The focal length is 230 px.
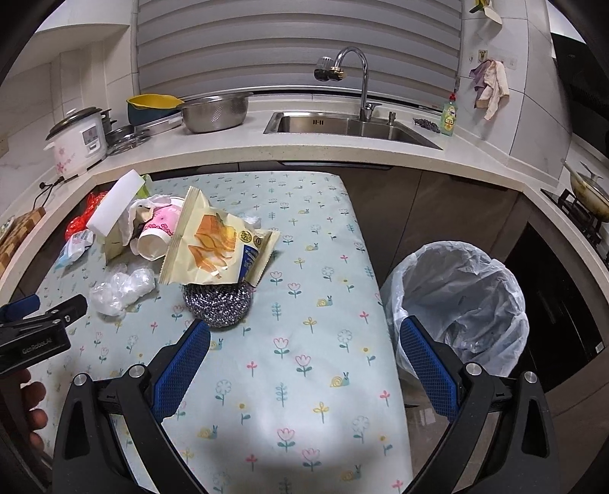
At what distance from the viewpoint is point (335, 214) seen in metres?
0.41

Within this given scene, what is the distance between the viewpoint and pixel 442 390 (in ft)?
0.21

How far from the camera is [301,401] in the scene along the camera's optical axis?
191mm

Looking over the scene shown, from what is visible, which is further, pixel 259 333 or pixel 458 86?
pixel 458 86

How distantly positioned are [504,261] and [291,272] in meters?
0.97

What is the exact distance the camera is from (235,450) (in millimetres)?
150

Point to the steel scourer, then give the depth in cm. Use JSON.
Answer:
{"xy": [218, 302], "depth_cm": 23.4}

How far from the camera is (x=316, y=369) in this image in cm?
21.5

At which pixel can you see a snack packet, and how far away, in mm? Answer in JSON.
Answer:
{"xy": [213, 243], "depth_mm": 239}

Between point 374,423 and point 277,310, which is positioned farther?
point 277,310

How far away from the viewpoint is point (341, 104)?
92.1cm

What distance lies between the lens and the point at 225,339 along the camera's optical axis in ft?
0.77

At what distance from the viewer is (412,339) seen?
0.10 m

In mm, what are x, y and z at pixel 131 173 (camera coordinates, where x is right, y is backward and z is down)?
(-249, -254, -117)

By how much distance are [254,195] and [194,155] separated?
8.87 inches

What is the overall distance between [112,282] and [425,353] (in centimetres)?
33.5

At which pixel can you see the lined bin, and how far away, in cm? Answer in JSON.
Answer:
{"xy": [457, 304], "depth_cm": 41.7}

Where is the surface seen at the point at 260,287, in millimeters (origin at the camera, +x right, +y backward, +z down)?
(-56, -291, 40)

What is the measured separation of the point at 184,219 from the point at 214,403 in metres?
0.19

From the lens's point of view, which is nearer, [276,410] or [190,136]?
[276,410]
